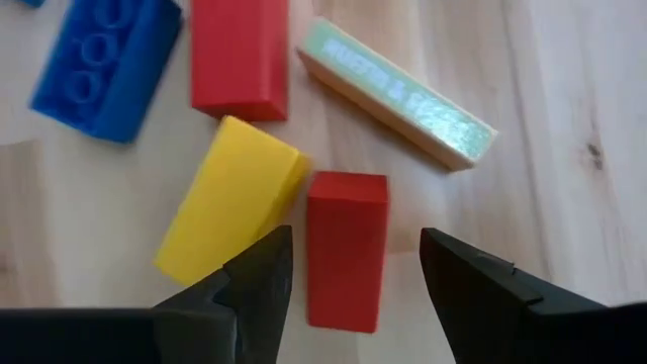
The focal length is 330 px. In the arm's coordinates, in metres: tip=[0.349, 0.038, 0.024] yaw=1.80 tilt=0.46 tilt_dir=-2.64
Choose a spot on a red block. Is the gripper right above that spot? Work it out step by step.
Red block: at (347, 249)
Going straight down, the gripper lands at: (360, 238)
Error right in the picture: about -0.005 m
Error up in the picture: about -0.005 m
Picture right, in the arm's axes = (cos(yaw), sin(yaw)) = (cos(1.80), sin(1.80)) = (-0.227, 0.974)
Picture up, in the arm's axes = (-sin(yaw), cos(yaw)) = (-0.974, -0.227)
Move = error right * picture right + error up * picture up = -0.005 * (-0.227, 0.974) + (-0.005) * (-0.974, -0.227) = (0.006, -0.004) m
Target = tip + move = (0.349, 0.038) + (0.006, -0.004) = (0.355, 0.034) m
Length of the move = sqrt(0.006^2 + (-0.004)^2) = 0.007 m
Lined up (within 0.02 m)? 0.007 < 0.02, so yes
